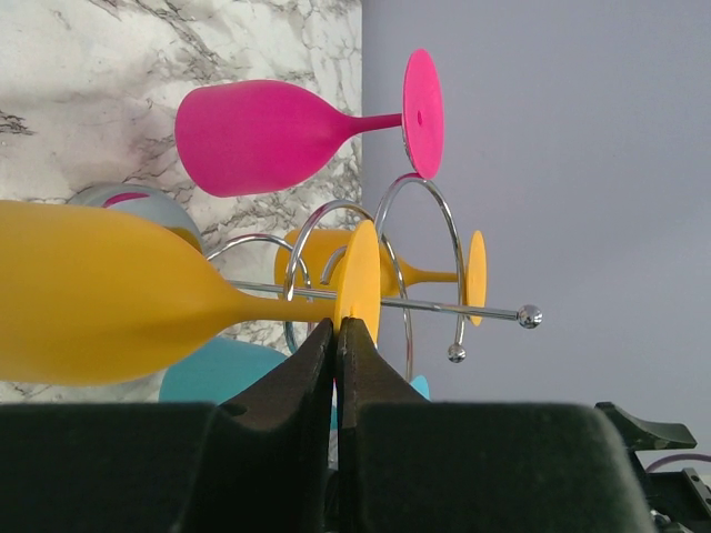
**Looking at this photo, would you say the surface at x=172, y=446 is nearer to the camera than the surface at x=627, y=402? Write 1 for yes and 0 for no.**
1

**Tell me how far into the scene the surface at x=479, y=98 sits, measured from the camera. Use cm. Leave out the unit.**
73.3

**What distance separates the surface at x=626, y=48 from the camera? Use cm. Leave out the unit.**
64.1

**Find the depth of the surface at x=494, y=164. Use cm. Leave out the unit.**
73.7

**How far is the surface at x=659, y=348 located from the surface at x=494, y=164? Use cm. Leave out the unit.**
38.9

